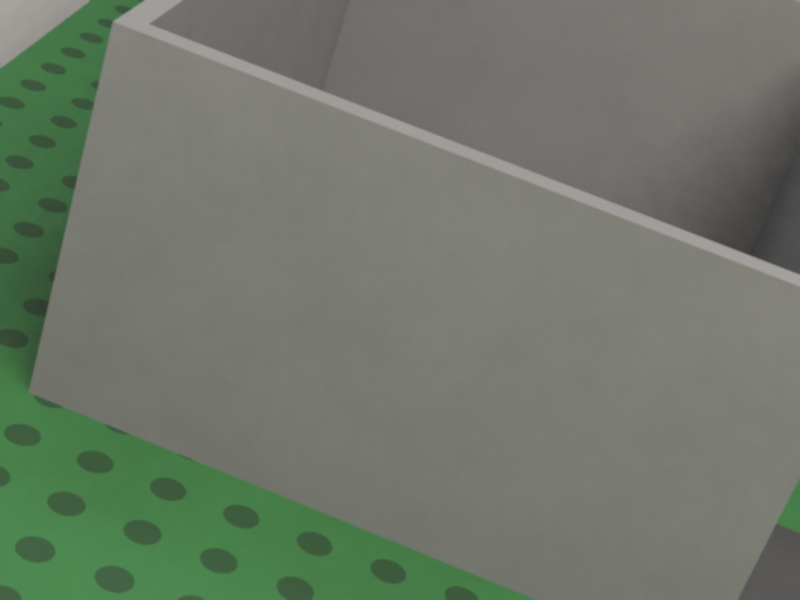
I want to know how far pixel (395, 113) is from the camera. (in mm) Answer in a sentence. It's 1027 mm away.
How distant is pixel (695, 215) from pixel (278, 65), in mm? Answer in a sentence. The distance is about 284 mm.
Measure how much further back pixel (684, 151) is relative to pixel (457, 396). (in mm) Tell me briefly. by 344 mm
If I'm looking through this camera, how far away is pixel (798, 10), in mm? Answer in a sentence. That's 942 mm.
Could you estimate how far pixel (310, 35) is from the camera, in mm? Answer in a sentence. The camera is 930 mm from pixel (310, 35).
Distance of pixel (695, 215) from the lens, in mm? Answer in a sentence. Its depth is about 1007 mm.
Are the camera and pixel (278, 65) separated by more than 370 mm? Yes
